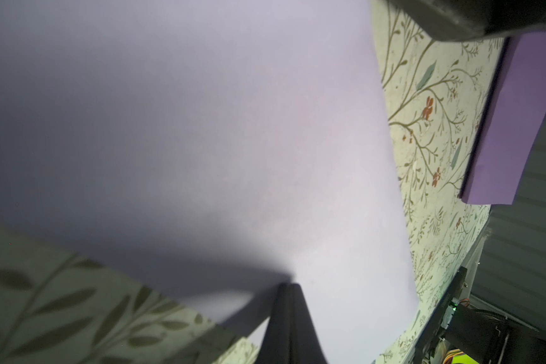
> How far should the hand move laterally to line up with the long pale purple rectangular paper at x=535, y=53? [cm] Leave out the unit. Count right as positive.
26.9
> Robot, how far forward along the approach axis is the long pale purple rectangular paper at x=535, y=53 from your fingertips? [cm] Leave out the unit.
19.6
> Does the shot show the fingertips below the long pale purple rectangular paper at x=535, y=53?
yes
